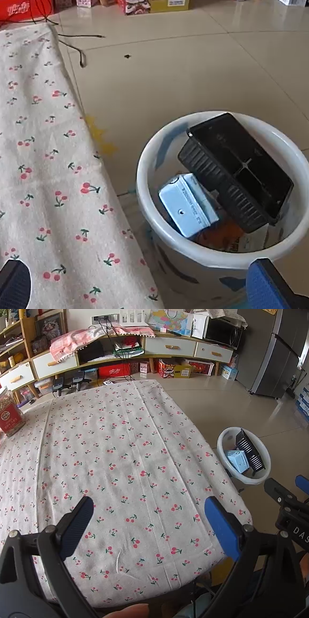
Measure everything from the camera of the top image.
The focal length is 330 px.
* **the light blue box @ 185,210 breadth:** 3.8 centimeters
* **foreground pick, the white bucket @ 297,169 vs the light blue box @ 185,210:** The light blue box
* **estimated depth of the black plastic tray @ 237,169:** 29.1 centimeters
